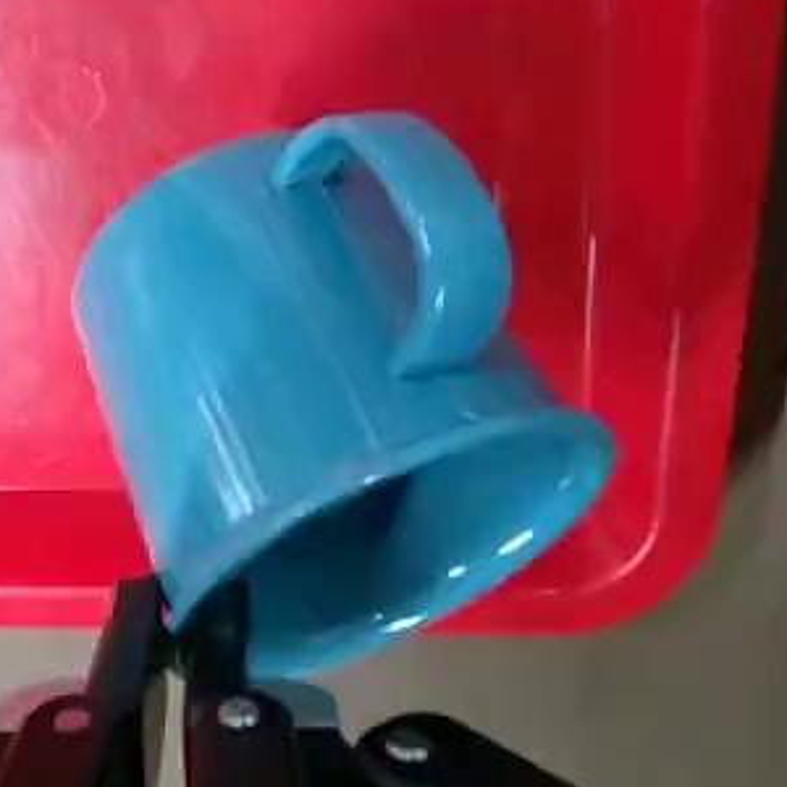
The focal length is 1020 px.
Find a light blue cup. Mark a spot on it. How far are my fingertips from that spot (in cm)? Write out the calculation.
Where the fingertips would meet: pixel (186, 625), depth ~ 15.6 cm
Light blue cup: pixel (334, 428), depth ~ 12.8 cm
Forward = object depth - fingertip depth = 12.8 - 15.6 = -2.8 cm
Right of the fingertips ~ 2.0 cm
Down from the fingertips ~ -3.5 cm
Straight-line distance = sqrt(forward**2 + right**2 + down**2) = sqrt((-2.8)**2 + 2.0**2 + (-3.5)**2) = 4.9 cm
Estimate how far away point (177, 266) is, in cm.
15.1
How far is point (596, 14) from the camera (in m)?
0.201
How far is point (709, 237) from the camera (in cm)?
18.9
